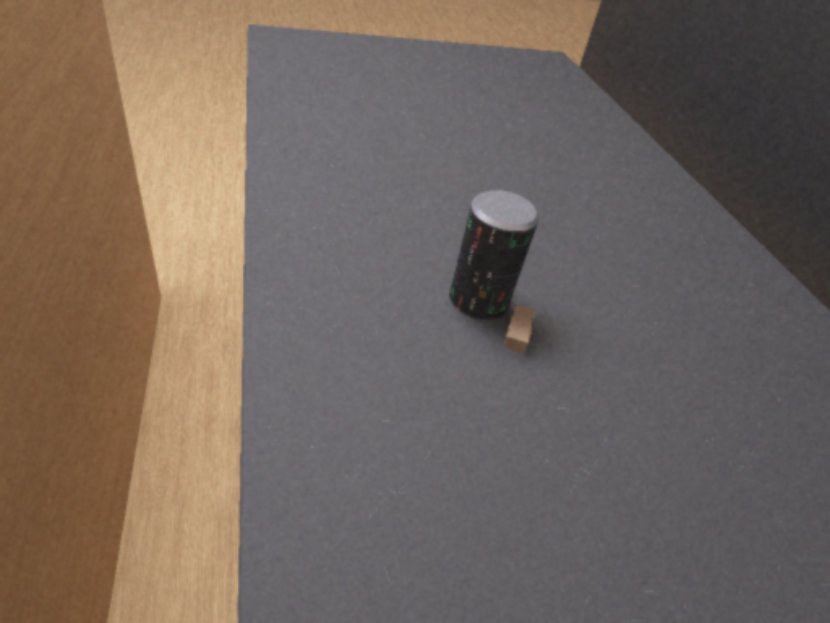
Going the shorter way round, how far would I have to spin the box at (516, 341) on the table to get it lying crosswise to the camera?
73°
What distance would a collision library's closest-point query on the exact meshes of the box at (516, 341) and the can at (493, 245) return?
0.6 centimeters
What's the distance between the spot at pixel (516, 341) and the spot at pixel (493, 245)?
10.1 centimeters
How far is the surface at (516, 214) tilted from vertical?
90°
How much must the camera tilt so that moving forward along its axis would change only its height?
48°
